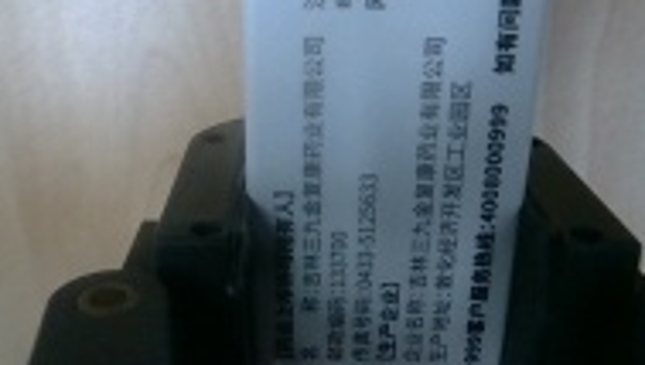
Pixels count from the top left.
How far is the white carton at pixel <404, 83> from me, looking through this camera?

approx. 3.0 in

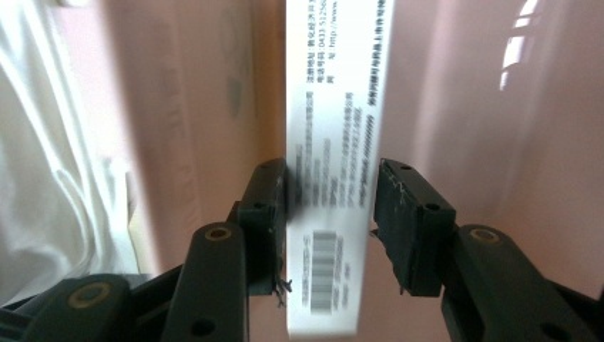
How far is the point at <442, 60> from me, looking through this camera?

approx. 6.4 in

